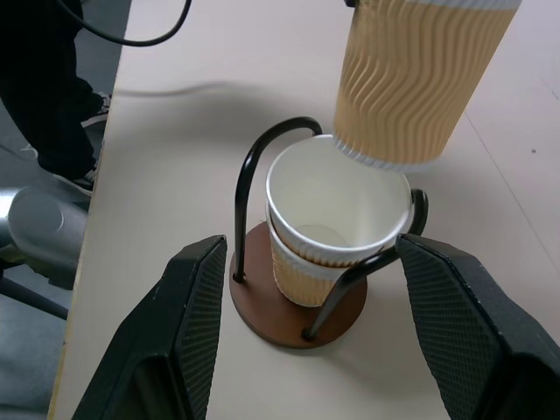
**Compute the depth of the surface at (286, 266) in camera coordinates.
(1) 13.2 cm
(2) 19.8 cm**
2

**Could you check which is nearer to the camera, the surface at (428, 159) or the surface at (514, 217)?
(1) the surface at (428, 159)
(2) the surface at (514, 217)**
1

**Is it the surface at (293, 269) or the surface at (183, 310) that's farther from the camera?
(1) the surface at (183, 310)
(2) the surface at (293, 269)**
2

